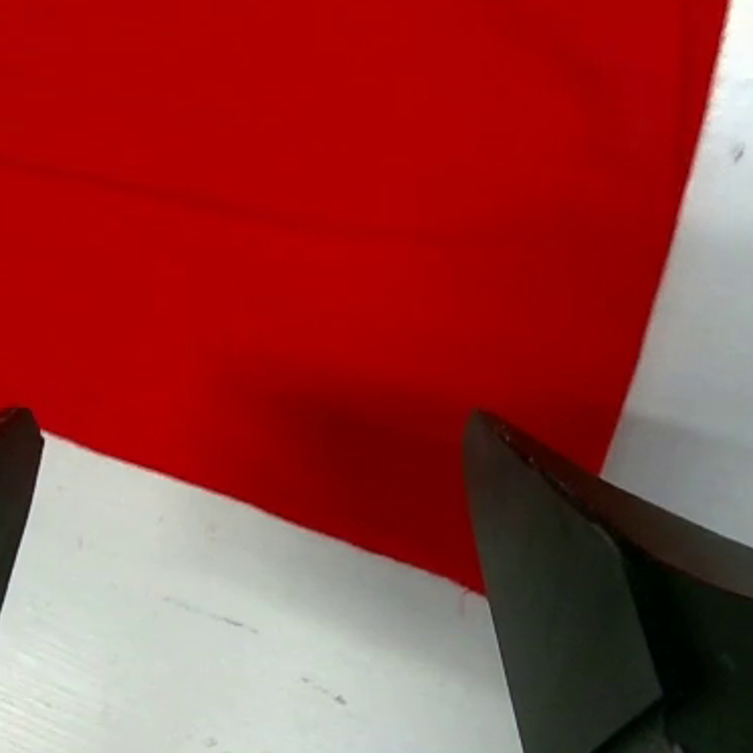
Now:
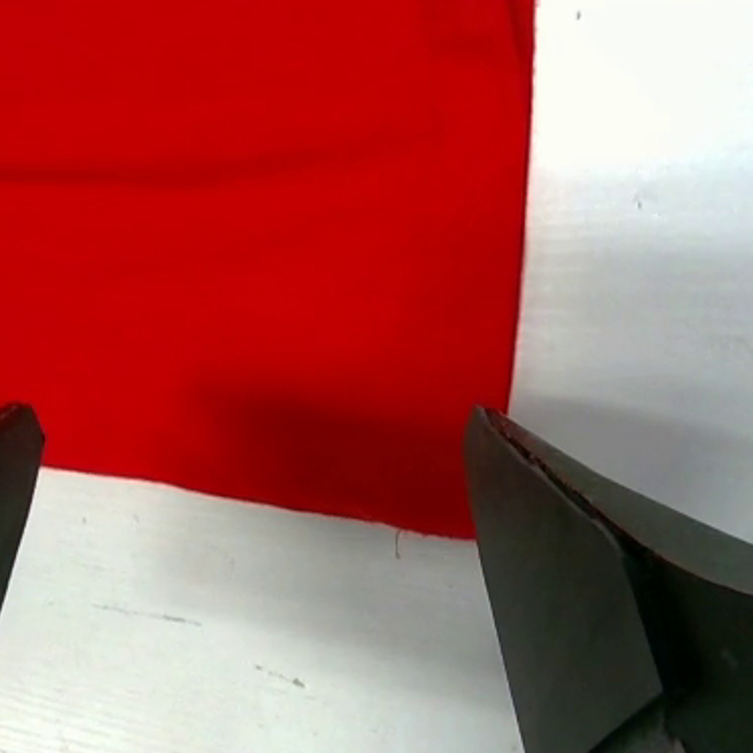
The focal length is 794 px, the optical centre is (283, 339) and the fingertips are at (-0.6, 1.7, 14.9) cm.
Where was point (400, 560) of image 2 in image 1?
[464, 618]
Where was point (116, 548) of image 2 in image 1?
[182, 546]
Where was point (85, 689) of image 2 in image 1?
[135, 666]
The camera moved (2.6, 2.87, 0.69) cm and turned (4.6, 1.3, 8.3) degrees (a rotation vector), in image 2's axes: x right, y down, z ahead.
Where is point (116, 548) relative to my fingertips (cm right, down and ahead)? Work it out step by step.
In image 1: (182, 546)
Lens distortion: small
Corrected for the turn = (182, 546) rotated by (-4.6, -1.3, -8.3) degrees = (197, 630)
Parallax in y = 630 - 548 = 82 px
Pixels from centre = 630 - 339 = 291 px
Depth = (focal length * move down - pixels from centre * move ahead) / parallax = (794 * 2.87 - 291 * 0.69) / 82 = (2278.78 - 200.79) / 82 = 2077.99 / 82 = 25.3 cm
Right of the camera = (x - centre x) * depth / focal length = (116 - 283) * 25.3 / 794 = -5.3 cm
Down from the camera = (y - centre y) * depth / focal length = (548 - 339) * 25.3 / 794 = 6.7 cm
From the fingertips = (right, down, depth) - fingertips = (-5.3, 6.7, 25.3) - (-0.6, 1.7, 14.9) = (-4.7, 5.0, 10.4) cm
Would closing now pinch that exact spot? no
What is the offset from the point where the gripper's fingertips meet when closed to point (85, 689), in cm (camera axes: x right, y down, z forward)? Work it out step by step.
In image 1: (135, 666)
Lens distortion: small
Corrected for the turn = (135, 666) rotated by (-4.6, -1.3, -8.3) degrees = (166, 765)
Parallax in x = 166 - 85 = 81 px
Pixels from centre = 166 - 283 = -117 px
Depth = (focal length * move right - pixels from centre * move ahead) / parallax = (794 * 2.6 - (-117) * 0.69) / 81 = (2064.4 - (-80.73)) / 81 = 2145.13 / 81 = 26.5 cm
Right of the camera: about -6.6 cm
Down from the camera: about 11.8 cm
From the fingertips = (right, down, depth) - fingertips = (-6.6, 11.8, 26.5) - (-0.6, 1.7, 14.9) = (-6.0, 10.1, 11.6) cm
Would closing now pinch that exact spot? no
